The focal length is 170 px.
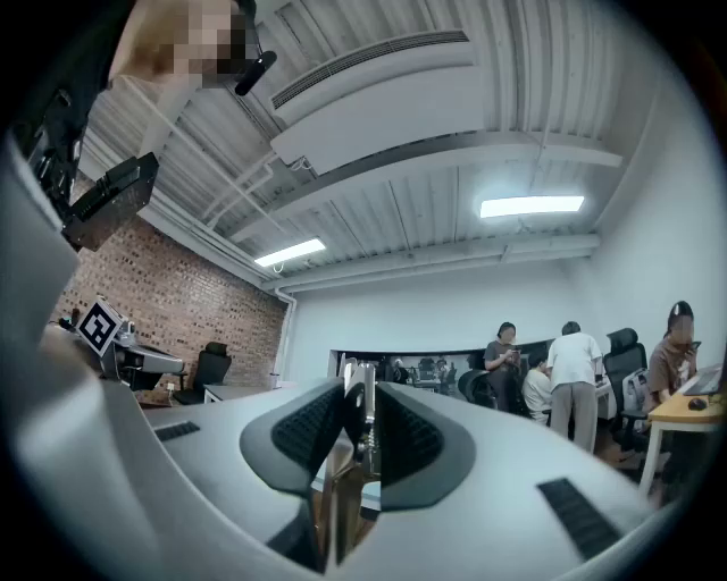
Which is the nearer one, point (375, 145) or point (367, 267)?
point (375, 145)

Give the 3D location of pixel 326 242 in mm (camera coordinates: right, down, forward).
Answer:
(-579, -703, 2551)

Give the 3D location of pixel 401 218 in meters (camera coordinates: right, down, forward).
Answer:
(0.477, -0.890, 2.074)

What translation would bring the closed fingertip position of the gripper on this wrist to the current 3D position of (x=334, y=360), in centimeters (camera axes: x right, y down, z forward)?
(-49.8, 118.3, 265.8)

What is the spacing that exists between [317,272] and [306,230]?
26.66 inches

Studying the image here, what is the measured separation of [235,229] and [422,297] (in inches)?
115.21

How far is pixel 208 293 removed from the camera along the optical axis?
2054 mm

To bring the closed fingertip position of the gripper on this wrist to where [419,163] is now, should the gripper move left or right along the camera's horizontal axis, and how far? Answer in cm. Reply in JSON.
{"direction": "right", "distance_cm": 45.2}

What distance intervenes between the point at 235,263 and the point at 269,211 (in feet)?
4.344

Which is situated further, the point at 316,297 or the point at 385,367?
the point at 316,297

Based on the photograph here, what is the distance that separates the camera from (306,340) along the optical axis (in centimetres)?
290.9

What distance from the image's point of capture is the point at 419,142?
3.938 feet

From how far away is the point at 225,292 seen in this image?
2.312 m

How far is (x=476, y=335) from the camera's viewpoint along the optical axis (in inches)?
81.49

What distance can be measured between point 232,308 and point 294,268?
1.317 meters

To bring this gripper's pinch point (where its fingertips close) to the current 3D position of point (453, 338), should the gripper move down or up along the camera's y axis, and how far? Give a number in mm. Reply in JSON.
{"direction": "down", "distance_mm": 659}

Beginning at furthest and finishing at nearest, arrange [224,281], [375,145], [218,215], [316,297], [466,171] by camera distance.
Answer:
[316,297], [224,281], [218,215], [466,171], [375,145]

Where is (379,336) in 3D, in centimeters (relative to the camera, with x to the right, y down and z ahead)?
(24.3, 75.1, 257.5)

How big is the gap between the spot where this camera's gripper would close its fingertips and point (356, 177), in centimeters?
157.4

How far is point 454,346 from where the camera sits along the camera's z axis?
2141mm

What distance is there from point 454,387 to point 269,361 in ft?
10.374

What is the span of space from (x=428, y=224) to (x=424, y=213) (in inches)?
7.66

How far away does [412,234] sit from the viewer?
7.575ft

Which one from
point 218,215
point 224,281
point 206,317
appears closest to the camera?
point 218,215

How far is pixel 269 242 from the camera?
2436mm

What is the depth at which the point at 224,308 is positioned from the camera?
7.434ft
